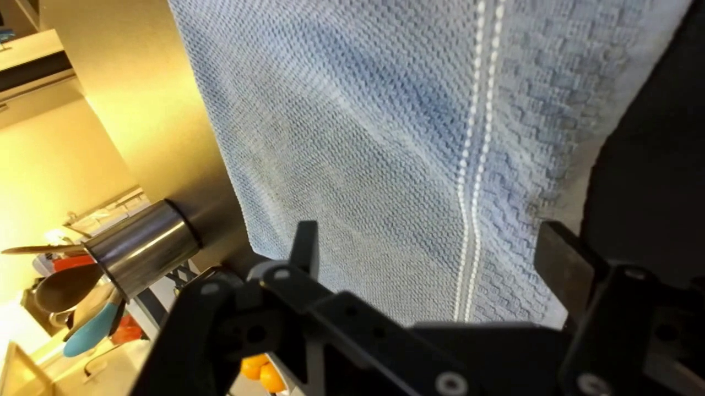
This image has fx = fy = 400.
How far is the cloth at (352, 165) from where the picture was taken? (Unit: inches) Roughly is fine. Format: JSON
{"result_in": 11}
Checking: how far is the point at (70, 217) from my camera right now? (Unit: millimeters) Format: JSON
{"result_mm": 2909}
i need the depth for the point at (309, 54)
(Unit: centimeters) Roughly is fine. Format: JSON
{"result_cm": 24}
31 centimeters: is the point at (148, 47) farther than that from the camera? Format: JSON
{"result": true}
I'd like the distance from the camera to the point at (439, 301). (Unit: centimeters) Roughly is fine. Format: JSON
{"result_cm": 31}
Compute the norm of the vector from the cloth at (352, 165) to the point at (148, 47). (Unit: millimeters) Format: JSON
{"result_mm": 297}
